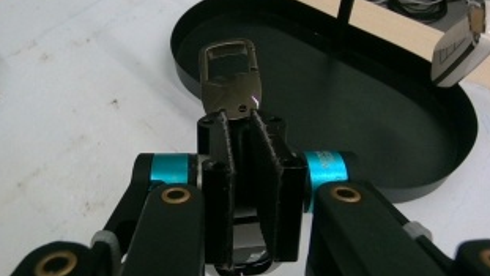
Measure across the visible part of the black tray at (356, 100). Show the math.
Physical size: about 30.0 cm
Opposite edges: (188, 11), (461, 159)
Apparent size = sqrt((461 - 188)^2 + (159 - 11)^2) = 311 px
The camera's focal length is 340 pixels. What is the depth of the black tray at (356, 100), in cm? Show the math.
Depth = focal length * physical size / apparent size = 340 * 30.0 / 311 = 32.8 cm
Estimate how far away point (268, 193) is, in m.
0.086
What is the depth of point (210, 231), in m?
0.081
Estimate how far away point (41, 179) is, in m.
0.311
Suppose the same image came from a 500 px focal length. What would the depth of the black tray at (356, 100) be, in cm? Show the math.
Depth = focal length * physical size / apparent size = 500 * 30.0 / 311 = 48.2 cm
